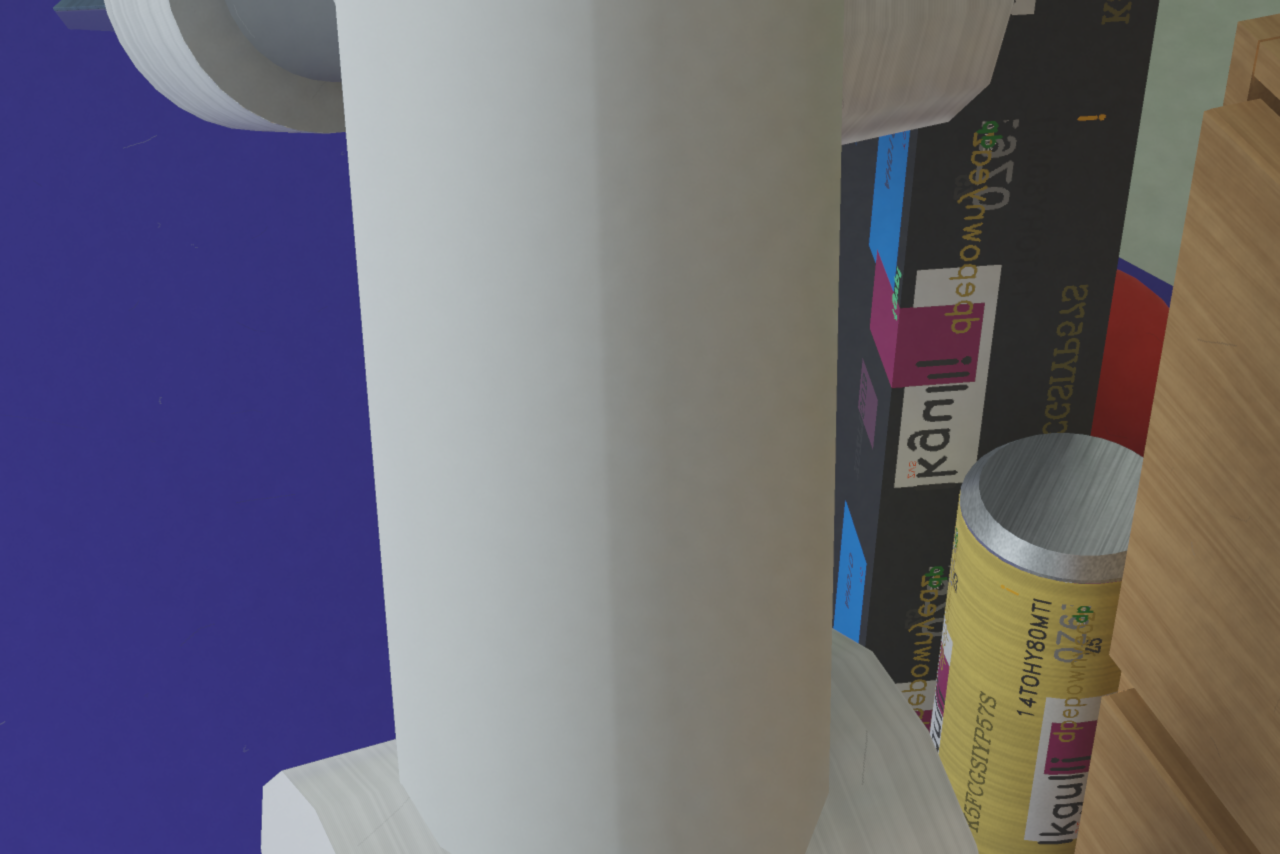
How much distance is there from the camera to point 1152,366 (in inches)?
33.34

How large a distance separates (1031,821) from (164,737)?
0.797 ft

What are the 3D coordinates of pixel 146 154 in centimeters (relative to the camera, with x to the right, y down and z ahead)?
(-17.5, -9.7, 101.8)

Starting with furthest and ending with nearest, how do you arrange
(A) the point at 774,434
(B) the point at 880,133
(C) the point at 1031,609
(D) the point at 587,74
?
(C) the point at 1031,609 → (B) the point at 880,133 → (A) the point at 774,434 → (D) the point at 587,74

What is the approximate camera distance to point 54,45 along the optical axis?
3.525 ft

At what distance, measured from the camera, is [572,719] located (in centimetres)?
44.6

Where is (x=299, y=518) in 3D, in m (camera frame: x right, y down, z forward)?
(-0.102, 0.028, 0.864)

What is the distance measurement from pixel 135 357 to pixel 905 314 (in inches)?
12.96

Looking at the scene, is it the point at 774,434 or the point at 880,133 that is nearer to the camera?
the point at 774,434

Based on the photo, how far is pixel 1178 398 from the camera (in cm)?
54.8

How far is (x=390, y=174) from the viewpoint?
1.342 feet

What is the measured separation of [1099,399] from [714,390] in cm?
44.3

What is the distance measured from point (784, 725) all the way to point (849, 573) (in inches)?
11.99

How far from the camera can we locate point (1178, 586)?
564 millimetres

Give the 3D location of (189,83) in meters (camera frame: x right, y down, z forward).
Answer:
(-0.106, -0.081, 0.677)

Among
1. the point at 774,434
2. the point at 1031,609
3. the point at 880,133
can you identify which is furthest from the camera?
the point at 1031,609

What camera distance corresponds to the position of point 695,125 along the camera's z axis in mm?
394

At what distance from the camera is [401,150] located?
1.330 ft

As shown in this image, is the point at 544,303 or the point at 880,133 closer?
the point at 544,303

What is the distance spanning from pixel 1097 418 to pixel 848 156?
6.18 inches

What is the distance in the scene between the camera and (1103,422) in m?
0.845

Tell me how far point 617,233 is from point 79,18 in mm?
443

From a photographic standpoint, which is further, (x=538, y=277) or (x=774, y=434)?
(x=774, y=434)
